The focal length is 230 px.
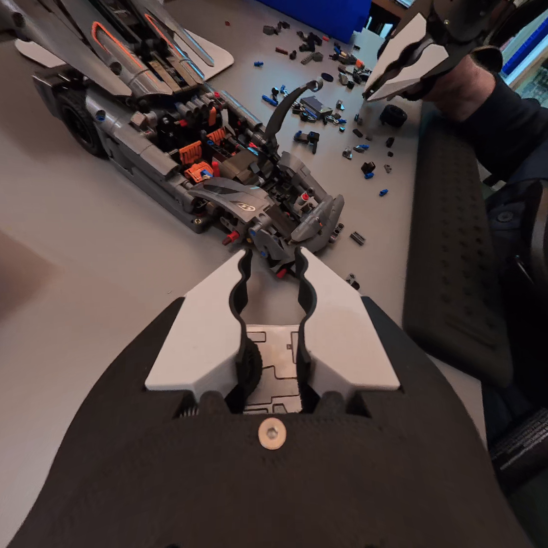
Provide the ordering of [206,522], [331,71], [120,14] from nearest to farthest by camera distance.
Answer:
[206,522] → [120,14] → [331,71]

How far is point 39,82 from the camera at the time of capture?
0.17m

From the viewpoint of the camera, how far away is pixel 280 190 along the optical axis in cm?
20.6

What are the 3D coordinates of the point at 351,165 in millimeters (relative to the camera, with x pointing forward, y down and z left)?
(311, -146, -105)

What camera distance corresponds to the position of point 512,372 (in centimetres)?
19.5

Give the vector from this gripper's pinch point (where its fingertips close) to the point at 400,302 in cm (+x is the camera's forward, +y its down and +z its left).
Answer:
(7.1, 4.3, -12.3)

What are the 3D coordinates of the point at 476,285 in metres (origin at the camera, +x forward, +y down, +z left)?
(0.230, 0.012, -0.203)

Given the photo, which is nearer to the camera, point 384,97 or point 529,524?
point 529,524

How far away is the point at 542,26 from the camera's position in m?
2.88

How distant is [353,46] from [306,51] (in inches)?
7.08

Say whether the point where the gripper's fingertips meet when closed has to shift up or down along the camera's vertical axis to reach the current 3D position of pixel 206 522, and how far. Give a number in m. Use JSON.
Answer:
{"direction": "down", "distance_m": 0.057}

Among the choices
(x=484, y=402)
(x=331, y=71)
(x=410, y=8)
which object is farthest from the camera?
(x=331, y=71)

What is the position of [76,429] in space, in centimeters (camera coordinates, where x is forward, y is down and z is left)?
(5.3, 3.6, 4.6)

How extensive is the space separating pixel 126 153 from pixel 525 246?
0.35 meters

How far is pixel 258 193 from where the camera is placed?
172 mm

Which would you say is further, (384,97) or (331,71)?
(331,71)

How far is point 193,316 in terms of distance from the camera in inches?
3.31

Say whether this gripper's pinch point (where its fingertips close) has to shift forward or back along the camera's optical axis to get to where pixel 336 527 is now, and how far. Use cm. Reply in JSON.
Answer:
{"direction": "back", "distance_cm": 11.4}

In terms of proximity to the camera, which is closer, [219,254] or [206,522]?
[206,522]

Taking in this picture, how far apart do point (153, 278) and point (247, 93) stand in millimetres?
309

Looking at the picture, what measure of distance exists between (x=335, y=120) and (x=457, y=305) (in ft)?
1.00

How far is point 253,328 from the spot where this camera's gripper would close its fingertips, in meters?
0.06

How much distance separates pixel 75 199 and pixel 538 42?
5451mm

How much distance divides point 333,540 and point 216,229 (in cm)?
19.8

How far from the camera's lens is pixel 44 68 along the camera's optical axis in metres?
0.25

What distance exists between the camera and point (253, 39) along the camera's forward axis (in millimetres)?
421

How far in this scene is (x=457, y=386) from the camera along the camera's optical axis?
0.20 meters
